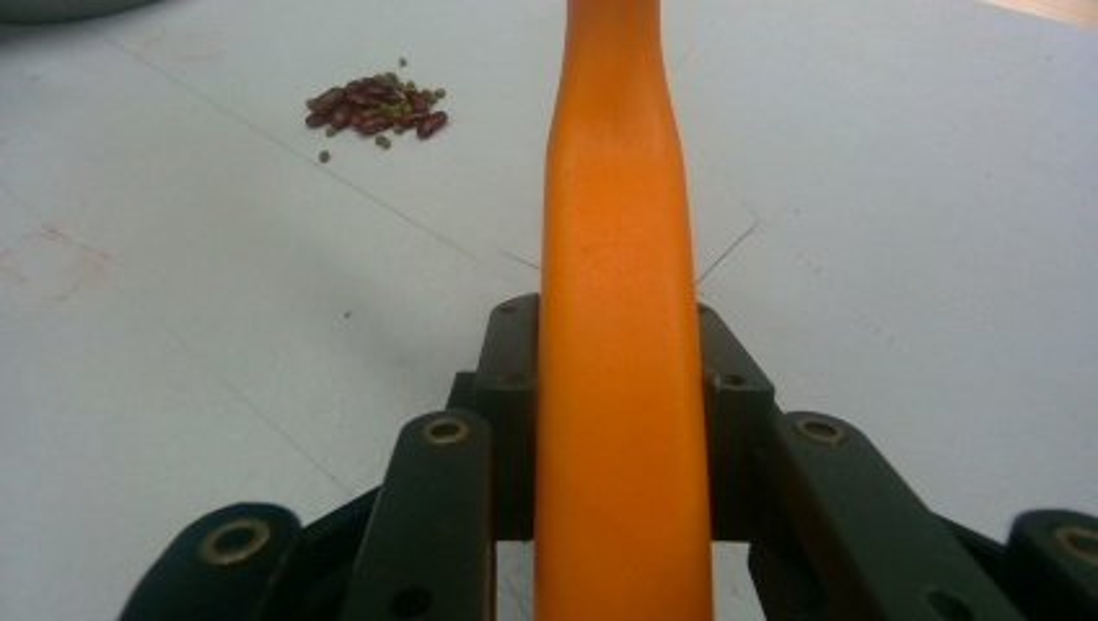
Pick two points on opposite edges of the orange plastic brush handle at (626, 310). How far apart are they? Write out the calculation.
Actual span ≈ 2.2 cm
Edge pixels: (542, 310), (695, 310)
Span in the image = 695 − 542 = 153 px
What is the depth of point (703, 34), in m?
0.301
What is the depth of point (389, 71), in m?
0.291
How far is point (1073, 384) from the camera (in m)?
0.183
